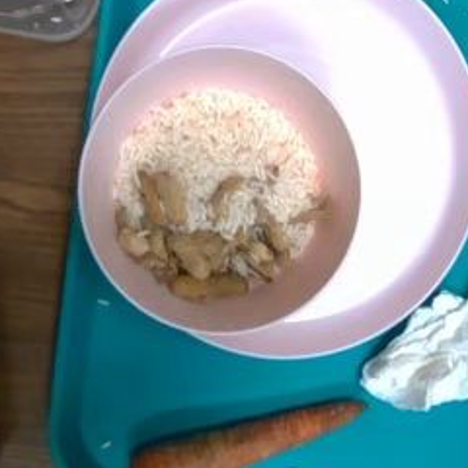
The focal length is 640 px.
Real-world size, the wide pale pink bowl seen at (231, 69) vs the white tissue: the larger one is the wide pale pink bowl.
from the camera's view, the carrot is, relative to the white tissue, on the left.
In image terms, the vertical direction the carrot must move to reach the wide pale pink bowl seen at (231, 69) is up.
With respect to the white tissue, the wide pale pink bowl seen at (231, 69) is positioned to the left in the frame.
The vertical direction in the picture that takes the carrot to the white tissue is up.
